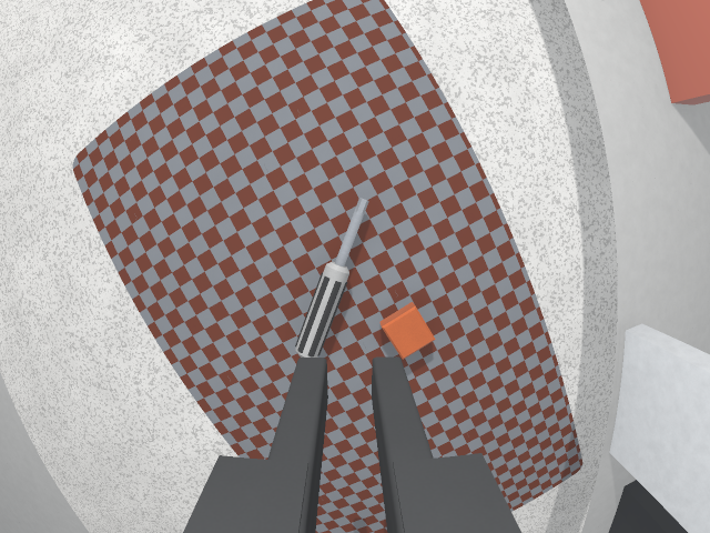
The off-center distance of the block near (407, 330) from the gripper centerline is 43 mm to the right.
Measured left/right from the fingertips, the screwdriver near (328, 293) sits 14 mm to the left.
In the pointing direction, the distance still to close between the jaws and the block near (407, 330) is 123 mm.
